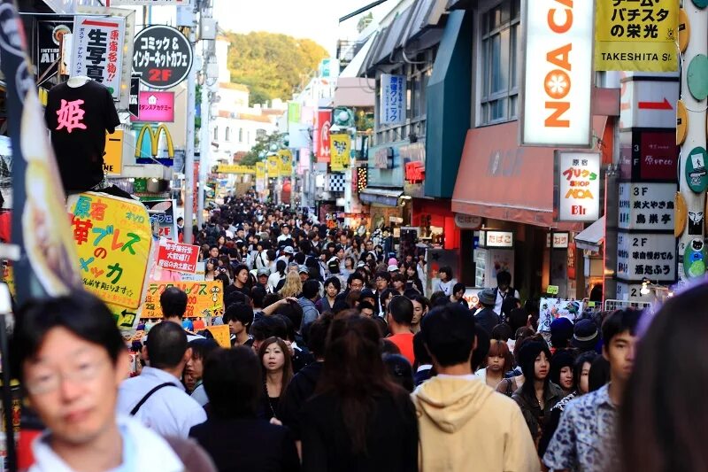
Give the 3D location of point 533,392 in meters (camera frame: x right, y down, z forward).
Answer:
(1.30, 1.14, 7.79)

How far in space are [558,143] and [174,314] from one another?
8199 millimetres

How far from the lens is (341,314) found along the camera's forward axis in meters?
5.84

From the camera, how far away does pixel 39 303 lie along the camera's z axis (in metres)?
2.81

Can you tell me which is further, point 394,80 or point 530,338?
point 394,80

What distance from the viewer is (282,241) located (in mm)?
26297

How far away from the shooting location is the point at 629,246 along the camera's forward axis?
15.2m

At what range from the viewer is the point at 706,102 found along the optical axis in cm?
1290

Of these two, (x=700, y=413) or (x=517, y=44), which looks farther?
(x=517, y=44)

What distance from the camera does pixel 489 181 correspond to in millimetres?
22047

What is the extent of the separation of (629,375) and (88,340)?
4.55 feet

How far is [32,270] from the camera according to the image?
3.24 meters

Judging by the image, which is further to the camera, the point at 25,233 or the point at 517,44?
the point at 517,44

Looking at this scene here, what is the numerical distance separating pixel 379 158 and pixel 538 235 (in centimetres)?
1427

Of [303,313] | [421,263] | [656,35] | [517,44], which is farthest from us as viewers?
[421,263]

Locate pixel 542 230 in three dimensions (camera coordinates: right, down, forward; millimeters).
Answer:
(4119, -116, 23484)

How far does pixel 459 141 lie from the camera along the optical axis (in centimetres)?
2519

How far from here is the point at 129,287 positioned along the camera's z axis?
712 centimetres

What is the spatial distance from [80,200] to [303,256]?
1330cm

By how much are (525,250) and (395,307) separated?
1670cm

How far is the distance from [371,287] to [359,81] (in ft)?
102

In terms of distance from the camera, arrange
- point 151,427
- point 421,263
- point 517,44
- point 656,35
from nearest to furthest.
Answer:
point 151,427, point 656,35, point 517,44, point 421,263

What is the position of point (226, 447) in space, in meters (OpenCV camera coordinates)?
(-0.55, 0.91, 4.62)
